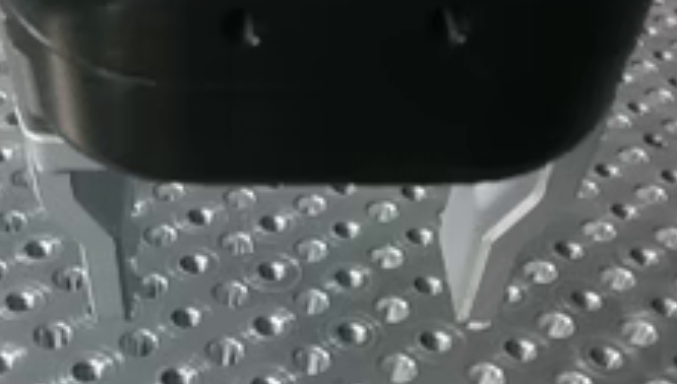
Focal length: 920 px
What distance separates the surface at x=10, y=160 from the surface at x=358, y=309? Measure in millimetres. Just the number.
111

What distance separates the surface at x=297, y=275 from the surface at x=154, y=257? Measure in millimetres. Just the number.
37

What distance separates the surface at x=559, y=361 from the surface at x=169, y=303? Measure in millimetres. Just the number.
94

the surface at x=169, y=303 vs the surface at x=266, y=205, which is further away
surface at x=266, y=205

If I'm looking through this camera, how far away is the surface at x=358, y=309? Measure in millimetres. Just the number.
229

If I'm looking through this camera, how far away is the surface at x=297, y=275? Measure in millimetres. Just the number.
236

